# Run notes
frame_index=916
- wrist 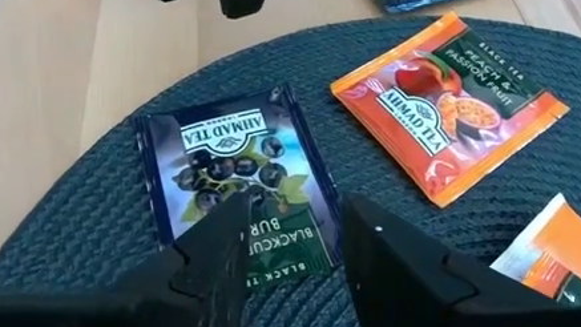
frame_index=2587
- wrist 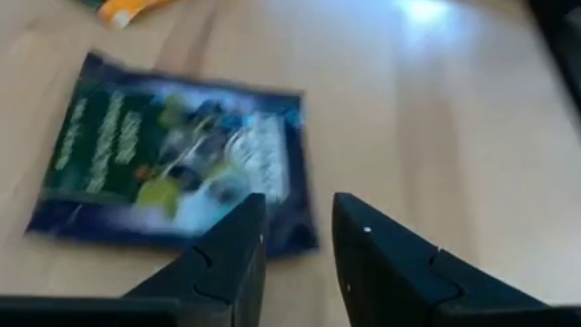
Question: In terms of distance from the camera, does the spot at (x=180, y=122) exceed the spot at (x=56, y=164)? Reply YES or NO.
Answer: YES

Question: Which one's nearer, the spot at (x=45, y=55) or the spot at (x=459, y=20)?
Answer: the spot at (x=45, y=55)

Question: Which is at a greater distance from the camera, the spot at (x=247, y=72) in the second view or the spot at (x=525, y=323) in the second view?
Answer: the spot at (x=247, y=72) in the second view

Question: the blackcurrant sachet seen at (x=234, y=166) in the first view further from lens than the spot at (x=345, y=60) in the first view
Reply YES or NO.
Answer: NO

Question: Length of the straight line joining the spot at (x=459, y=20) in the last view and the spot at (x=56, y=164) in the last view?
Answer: 23.1 centimeters

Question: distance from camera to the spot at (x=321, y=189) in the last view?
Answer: 14.7 centimeters

